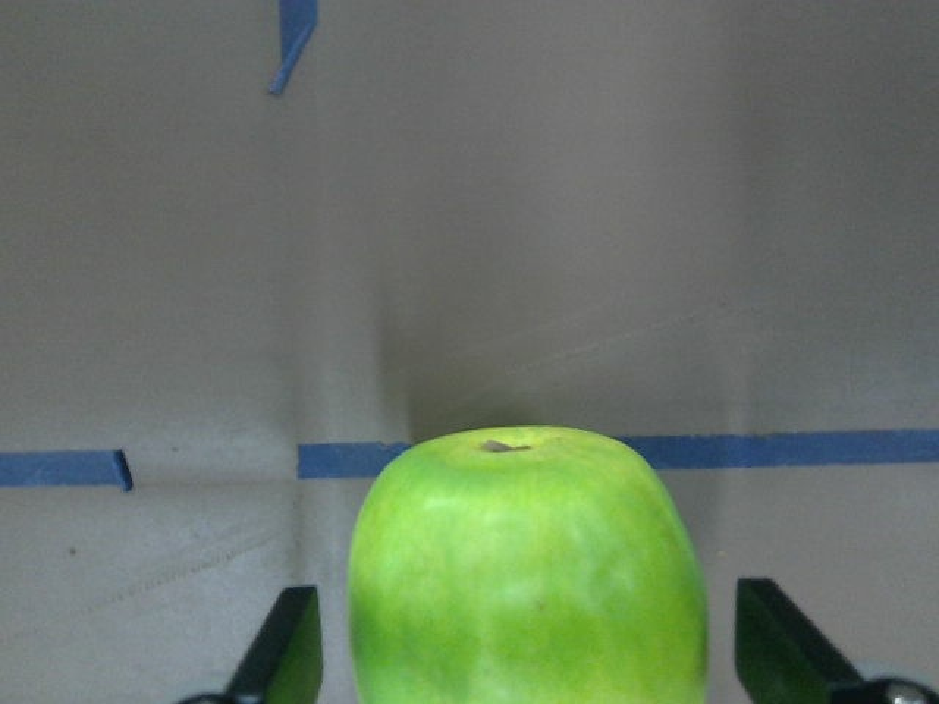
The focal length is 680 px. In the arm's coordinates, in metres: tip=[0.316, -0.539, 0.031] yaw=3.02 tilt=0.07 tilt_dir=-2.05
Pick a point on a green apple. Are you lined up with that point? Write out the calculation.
Green apple: pixel (525, 571)
Going straight down, the gripper lands at: (522, 597)
Error right in the image ≈ -0.001 m
Error up in the image ≈ 0.015 m
Image right, in the arm's axes = (cos(yaw), sin(yaw)) = (cos(3.02), sin(3.02)) = (-0.993, 0.121)
Image up, in the arm's axes = (-sin(yaw), cos(yaw)) = (-0.121, -0.993)
Move = error right * image right + error up * image up = -0.001 * (-0.993, 0.121) + 0.015 * (-0.121, -0.993) = (-0.001, -0.015) m
Target = tip + move = (0.316, -0.539) + (-0.001, -0.015) = (0.315, -0.554) m
Distance to move = sqrt((-0.001)^2 + (-0.015)^2) = 0.015 m
Lined up (within 0.02 m)? 0.015 < 0.02, so yes
